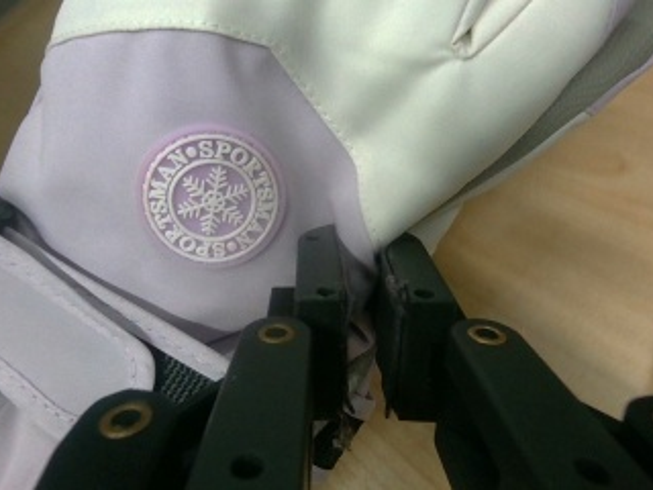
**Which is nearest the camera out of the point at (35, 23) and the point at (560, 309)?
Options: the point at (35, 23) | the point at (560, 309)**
the point at (560, 309)

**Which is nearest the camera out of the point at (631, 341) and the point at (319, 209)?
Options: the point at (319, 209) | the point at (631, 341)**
the point at (319, 209)

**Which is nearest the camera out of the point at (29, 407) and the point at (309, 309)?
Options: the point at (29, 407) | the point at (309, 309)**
the point at (309, 309)

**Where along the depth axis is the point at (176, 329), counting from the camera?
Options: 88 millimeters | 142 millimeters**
88 millimeters

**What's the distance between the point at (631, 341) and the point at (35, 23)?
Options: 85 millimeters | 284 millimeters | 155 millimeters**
284 millimeters

